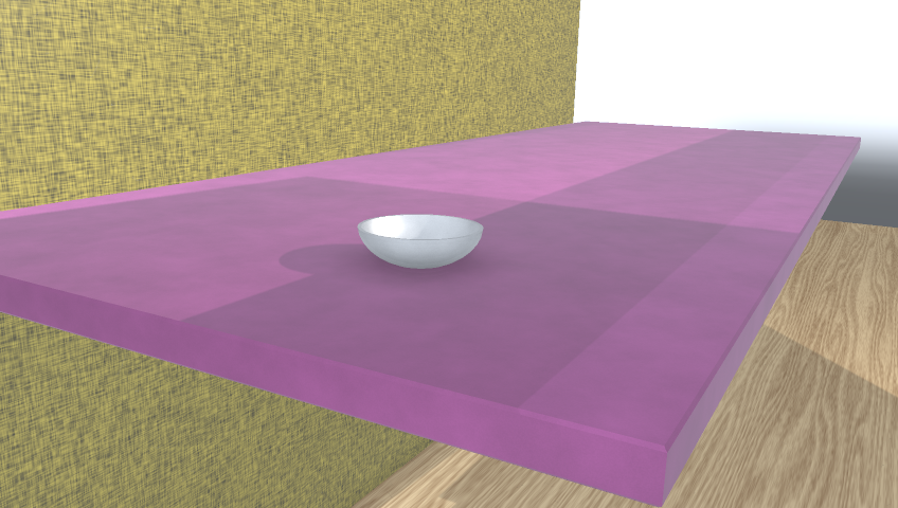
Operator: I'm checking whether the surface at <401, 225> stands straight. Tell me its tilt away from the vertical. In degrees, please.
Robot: approximately 25°
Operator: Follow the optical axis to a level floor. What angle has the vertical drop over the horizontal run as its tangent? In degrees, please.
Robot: approximately 14°
